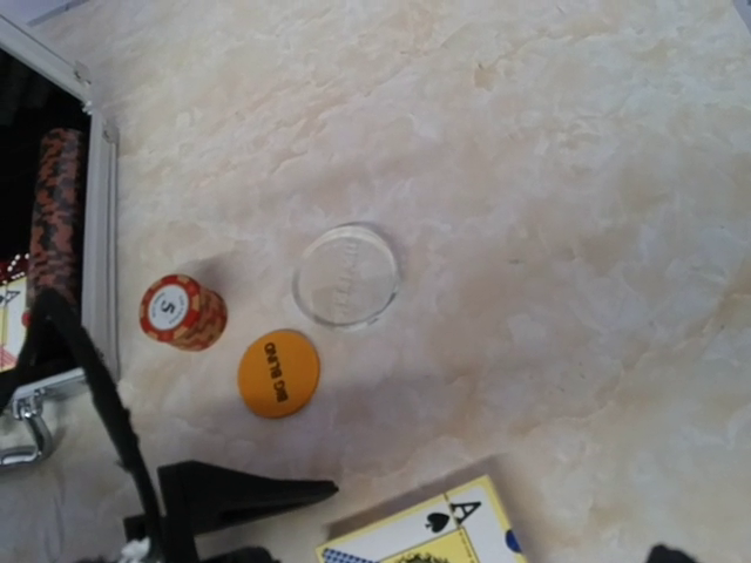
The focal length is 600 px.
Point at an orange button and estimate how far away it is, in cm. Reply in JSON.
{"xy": [279, 366], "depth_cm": 32.9}
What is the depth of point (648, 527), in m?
0.253
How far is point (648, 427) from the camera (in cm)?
26.9
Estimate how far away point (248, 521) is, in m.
0.290
